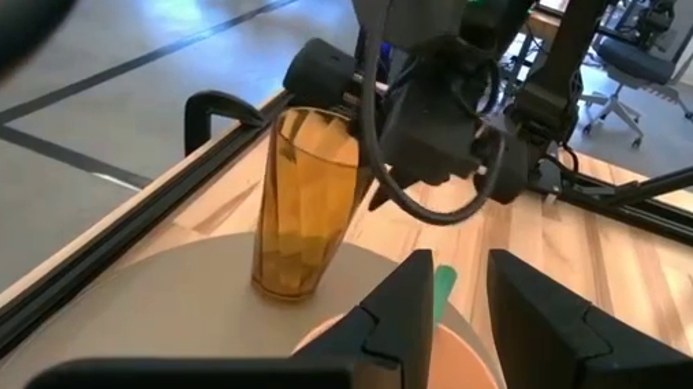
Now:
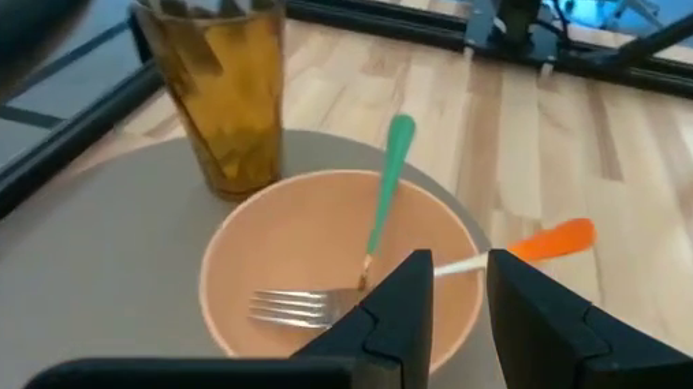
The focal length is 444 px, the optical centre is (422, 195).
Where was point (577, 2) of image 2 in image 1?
hidden
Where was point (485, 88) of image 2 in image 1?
[498, 210]
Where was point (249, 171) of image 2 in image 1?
[296, 285]
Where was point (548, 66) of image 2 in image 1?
[552, 195]
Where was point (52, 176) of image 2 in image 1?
[111, 264]
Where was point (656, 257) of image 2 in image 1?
out of view
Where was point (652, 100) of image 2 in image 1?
[640, 237]
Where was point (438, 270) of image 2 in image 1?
out of view
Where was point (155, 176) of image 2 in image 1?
[203, 274]
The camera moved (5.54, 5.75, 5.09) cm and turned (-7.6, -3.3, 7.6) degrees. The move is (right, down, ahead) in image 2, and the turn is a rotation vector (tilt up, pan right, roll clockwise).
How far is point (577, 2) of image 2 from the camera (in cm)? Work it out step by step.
In image 1: hidden, so can't triangulate
Depth ≈ 319.7 cm
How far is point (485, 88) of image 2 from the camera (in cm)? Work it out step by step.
In image 1: (498, 210)
Lens distortion: small
Without the rotation = (498, 210) rotated by (7.6, 3.3, -7.6) degrees = (523, 139)
Shift in y = 139 - 88 = 51 px
Pixels from centre = 139 - 195 = -56 px
Depth = (focal length * move down - pixels from centre * move ahead) / shift = (444 * 5.75 - (-56) * 5.09) / 51 = (2553 - (-285.04)) / 51 = 2838.04 / 51 = 55.6 cm
